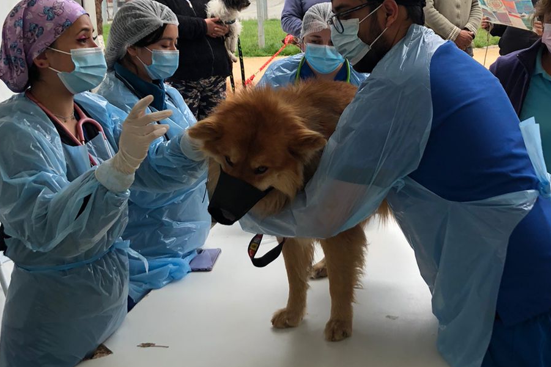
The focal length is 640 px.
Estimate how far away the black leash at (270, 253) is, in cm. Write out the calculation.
Edges: (247, 250), (282, 250)
Real size ≈ 10.6 cm
Apparent size = 282 − 247 = 35 px
Distance from the camera = focal length × real size / apparent size = 640 × 10.6 / 35 = 193.8 cm
